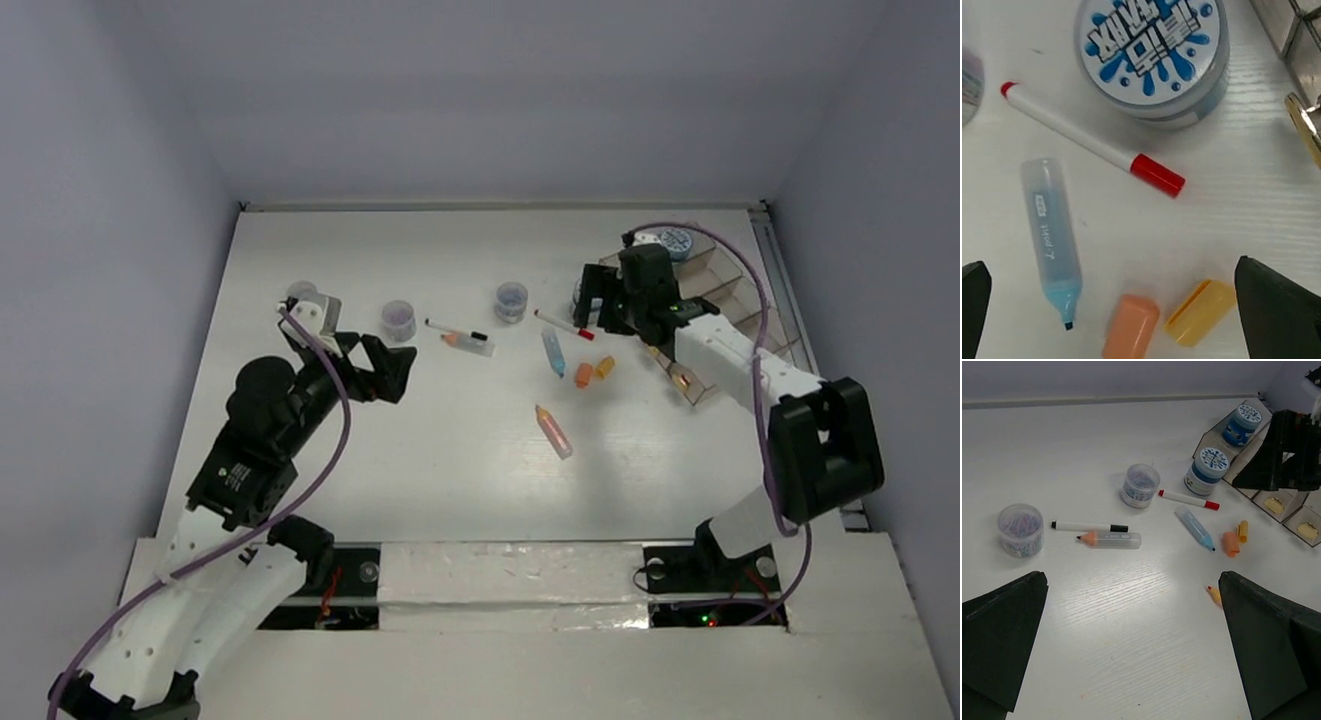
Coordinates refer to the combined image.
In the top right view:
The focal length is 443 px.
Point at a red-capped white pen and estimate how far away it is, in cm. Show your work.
Location: (1091, 141)
Edge pixels: (1001, 87), (1181, 189)
Span in pixels = sqrt((1181 - 1001)^2 + (189 - 87)^2) = 207 px
Real span ≈ 12.4 cm
Distance from the camera = focal length * real span / span in pixels = 443 * 12.4 / 207 = 26.5 cm
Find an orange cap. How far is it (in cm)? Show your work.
Location: (1131, 332)
Edge pixels: (1109, 323), (1151, 339)
Span in pixels = sqrt((1151 - 1109)^2 + (339 - 323)^2) = 45 px
Real span ≈ 2.5 cm
Distance from the camera = focal length * real span / span in pixels = 443 * 2.5 / 45 = 24.6 cm
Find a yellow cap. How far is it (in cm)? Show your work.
Location: (1201, 312)
Edge pixels: (1174, 339), (1228, 282)
Span in pixels = sqrt((1228 - 1174)^2 + (339 - 282)^2) = 79 px
Real span ≈ 4.2 cm
Distance from the camera = focal length * real span / span in pixels = 443 * 4.2 / 79 = 23.6 cm
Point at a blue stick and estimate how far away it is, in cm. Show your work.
Location: (1049, 237)
Edge pixels: (1038, 158), (1071, 329)
Span in pixels = sqrt((1071 - 1038)^2 + (329 - 158)^2) = 174 px
Real span ≈ 10.3 cm
Distance from the camera = focal length * real span / span in pixels = 443 * 10.3 / 174 = 26.2 cm
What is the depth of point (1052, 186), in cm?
25.7
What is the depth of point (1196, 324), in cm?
23.5
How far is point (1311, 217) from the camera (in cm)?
23.5
